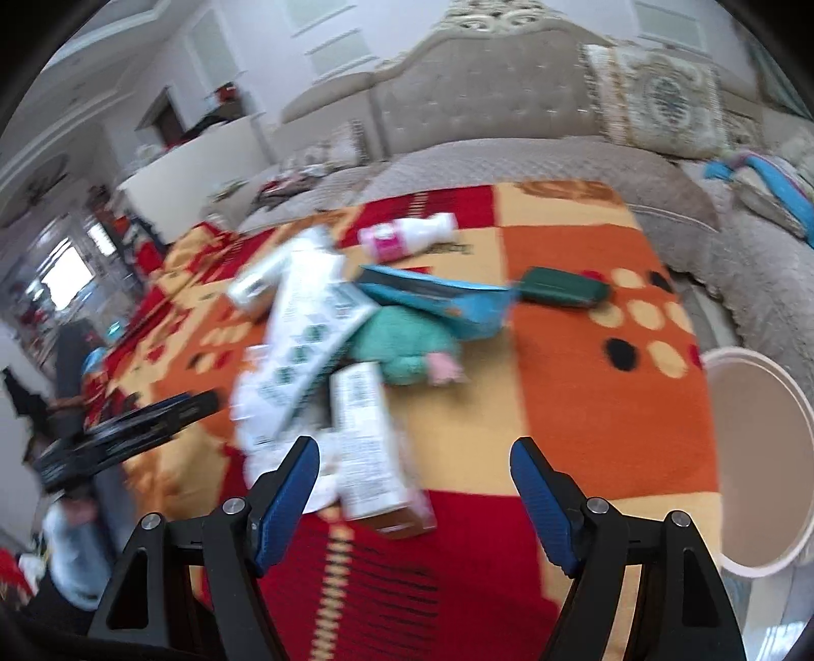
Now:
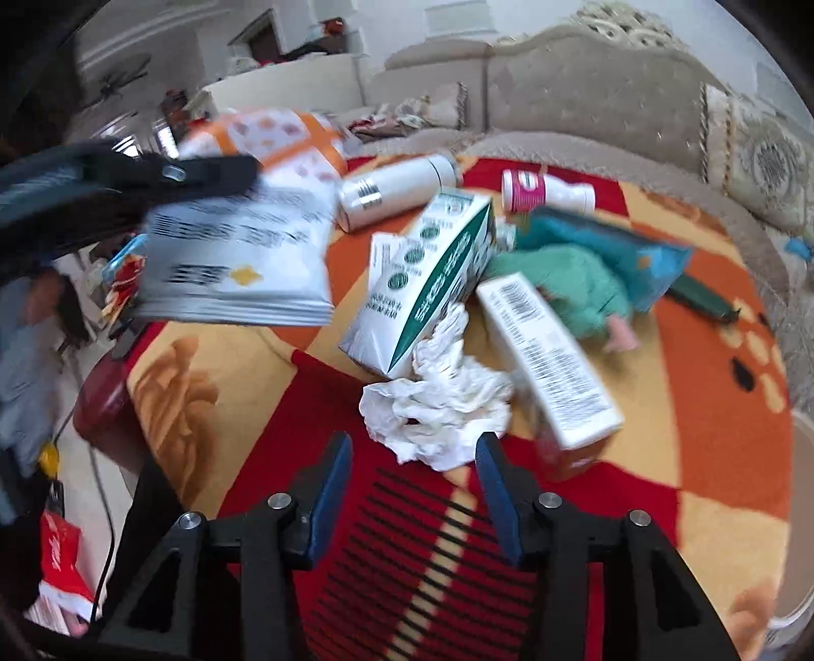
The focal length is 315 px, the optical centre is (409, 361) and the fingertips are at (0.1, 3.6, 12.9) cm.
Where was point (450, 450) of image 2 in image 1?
[316, 496]
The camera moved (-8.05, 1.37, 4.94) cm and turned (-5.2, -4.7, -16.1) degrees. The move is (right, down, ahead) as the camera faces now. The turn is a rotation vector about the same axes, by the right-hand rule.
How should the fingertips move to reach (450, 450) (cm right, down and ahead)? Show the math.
Match in image 1: (316, 496)
Lens distortion: too large to triangulate
Depth ~ 14.3 cm
Right of the camera ~ 1.9 cm
Down from the camera ~ 4.2 cm
Offset = (right, down, depth) - fingertips = (1.9, 4.2, 14.3) - (0.1, 3.6, 12.9) = (1.8, 0.6, 1.4) cm
Between the fingers? maybe
